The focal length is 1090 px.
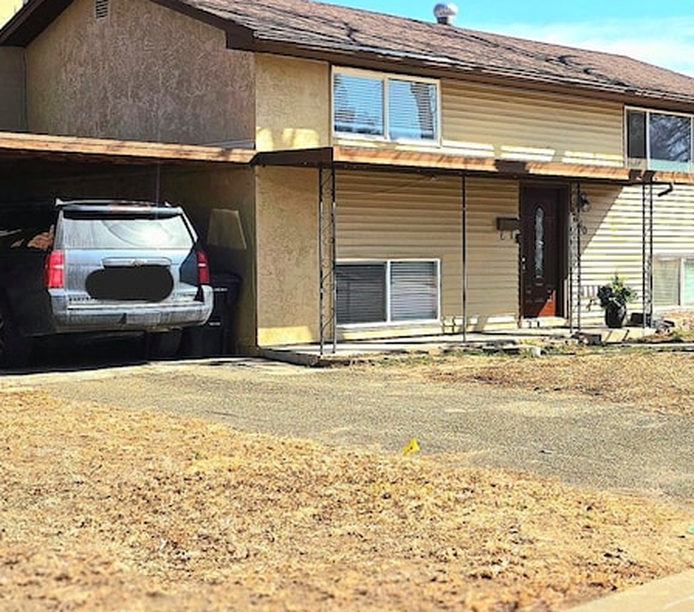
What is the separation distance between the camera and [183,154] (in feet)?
43.2

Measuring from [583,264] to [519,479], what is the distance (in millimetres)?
12500

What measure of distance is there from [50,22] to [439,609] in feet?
54.3

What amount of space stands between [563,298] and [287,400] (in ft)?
30.7

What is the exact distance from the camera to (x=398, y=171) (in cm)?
1537

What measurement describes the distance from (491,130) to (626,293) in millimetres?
3433

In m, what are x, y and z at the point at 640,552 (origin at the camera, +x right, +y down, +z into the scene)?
(1.40, 1.17, 5.23)

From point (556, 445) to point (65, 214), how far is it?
20.1 ft

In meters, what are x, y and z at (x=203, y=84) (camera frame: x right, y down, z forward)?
(-2.04, -3.15, 15.41)

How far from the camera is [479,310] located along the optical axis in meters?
17.4

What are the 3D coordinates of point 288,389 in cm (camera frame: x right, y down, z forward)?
(-60, 87, 1133)

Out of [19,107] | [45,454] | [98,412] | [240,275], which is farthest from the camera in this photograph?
[19,107]

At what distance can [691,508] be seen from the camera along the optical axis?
20.2ft

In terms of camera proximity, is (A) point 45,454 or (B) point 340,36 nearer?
(A) point 45,454

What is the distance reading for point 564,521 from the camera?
575 centimetres

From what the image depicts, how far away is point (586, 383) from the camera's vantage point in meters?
11.6

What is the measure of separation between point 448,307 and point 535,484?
10.3 meters

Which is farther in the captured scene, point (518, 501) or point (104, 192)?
point (104, 192)

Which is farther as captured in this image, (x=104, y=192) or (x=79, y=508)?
(x=104, y=192)

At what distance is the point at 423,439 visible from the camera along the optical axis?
27.3 ft

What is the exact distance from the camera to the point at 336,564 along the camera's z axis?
16.3ft

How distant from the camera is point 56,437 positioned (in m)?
8.14

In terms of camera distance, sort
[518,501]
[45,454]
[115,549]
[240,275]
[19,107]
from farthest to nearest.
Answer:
1. [19,107]
2. [240,275]
3. [45,454]
4. [518,501]
5. [115,549]
